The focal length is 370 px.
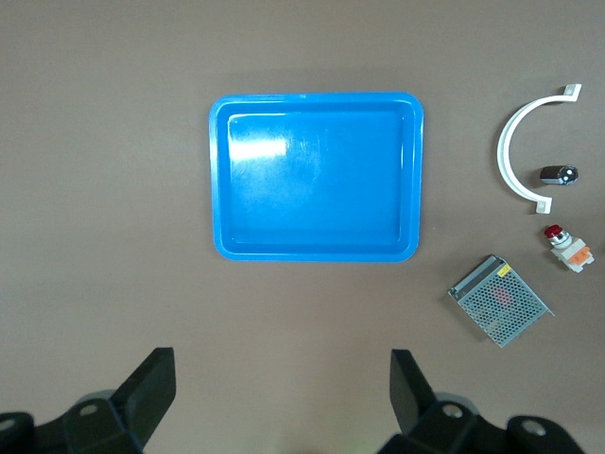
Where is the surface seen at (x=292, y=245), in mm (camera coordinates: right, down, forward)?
(-22, 24, 625)

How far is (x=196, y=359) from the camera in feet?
2.21

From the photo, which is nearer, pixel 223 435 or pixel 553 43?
pixel 553 43

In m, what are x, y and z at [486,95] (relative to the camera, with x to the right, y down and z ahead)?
(0.284, -0.214, 0.572)

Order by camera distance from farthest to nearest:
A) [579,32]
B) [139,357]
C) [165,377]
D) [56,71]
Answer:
[139,357] → [56,71] → [579,32] → [165,377]

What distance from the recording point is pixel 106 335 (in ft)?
2.21

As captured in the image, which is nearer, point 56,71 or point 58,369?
point 56,71

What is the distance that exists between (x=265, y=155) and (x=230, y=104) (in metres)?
0.10

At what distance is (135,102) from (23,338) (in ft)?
1.61

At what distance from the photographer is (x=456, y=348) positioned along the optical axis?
0.64 metres

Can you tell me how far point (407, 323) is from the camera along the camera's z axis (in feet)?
2.09

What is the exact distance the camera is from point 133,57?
0.59 meters

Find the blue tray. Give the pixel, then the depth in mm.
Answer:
(222, 180), 602 mm

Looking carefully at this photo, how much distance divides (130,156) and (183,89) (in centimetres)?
14.5

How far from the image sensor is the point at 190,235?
63.5 centimetres

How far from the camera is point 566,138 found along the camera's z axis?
575 mm

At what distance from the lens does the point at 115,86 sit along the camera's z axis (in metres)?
0.60

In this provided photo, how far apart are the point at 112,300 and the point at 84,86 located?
0.37m
